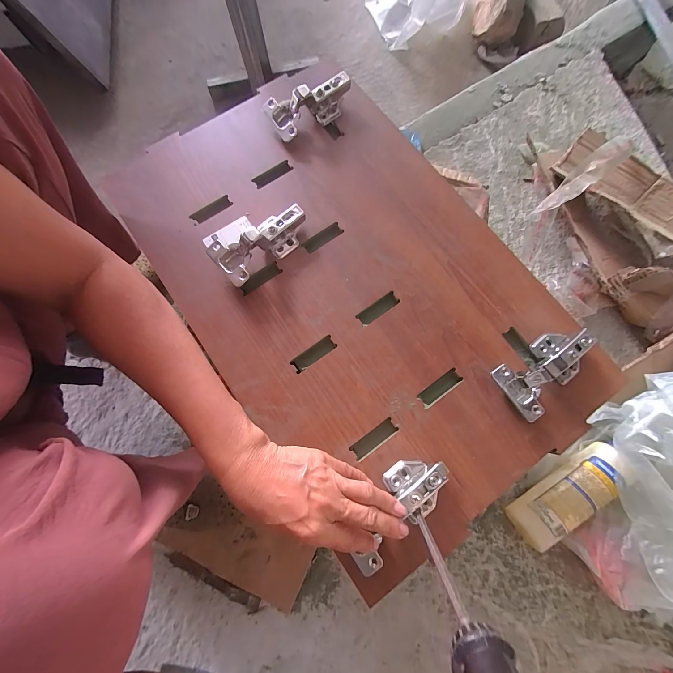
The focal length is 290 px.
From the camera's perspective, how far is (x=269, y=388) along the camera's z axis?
12.06 inches

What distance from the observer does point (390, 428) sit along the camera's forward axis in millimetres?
308

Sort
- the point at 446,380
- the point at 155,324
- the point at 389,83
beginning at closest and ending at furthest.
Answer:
the point at 155,324 < the point at 446,380 < the point at 389,83

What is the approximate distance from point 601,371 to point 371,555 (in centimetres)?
30.9

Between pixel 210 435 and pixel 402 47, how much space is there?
119.6 centimetres

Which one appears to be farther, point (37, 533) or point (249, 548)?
point (249, 548)

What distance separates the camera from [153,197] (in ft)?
1.182

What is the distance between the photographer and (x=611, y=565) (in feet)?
1.220

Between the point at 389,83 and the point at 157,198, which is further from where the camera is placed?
the point at 389,83

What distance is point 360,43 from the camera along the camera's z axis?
0.921m

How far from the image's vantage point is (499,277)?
1.125ft

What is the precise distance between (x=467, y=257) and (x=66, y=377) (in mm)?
492

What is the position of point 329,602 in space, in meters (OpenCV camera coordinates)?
(-0.011, 0.390, 0.426)

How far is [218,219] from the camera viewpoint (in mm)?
358

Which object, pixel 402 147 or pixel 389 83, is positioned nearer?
pixel 402 147

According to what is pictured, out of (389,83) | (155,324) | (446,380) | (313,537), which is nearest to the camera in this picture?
(313,537)

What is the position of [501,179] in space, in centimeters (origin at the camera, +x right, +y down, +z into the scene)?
(33.6, -31.9, 59.1)

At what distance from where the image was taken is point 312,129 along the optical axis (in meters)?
0.390

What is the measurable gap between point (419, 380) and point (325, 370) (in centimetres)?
10.4

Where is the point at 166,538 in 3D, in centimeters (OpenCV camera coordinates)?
(-26.2, 31.1, 44.7)

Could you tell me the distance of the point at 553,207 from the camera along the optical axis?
463 millimetres

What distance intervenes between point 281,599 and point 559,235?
0.785 meters

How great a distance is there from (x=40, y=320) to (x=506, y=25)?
4.134ft
